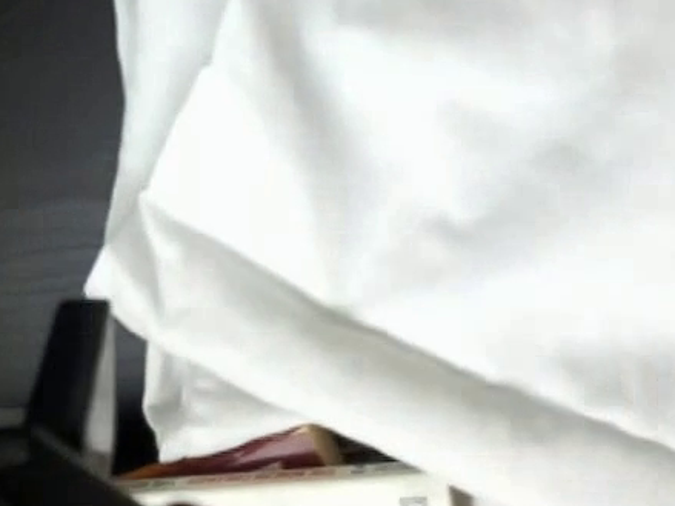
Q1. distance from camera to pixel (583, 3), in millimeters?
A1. Looks like 272 millimeters.

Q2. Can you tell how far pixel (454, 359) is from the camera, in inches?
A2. Estimated at 12.1 inches.

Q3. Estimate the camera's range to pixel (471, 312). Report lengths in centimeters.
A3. It's roughly 30.2 centimeters from the lens.

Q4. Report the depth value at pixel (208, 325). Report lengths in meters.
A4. Roughly 0.318 meters.

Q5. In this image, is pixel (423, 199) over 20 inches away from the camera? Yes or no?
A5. No

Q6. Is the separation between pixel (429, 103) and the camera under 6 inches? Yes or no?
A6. No

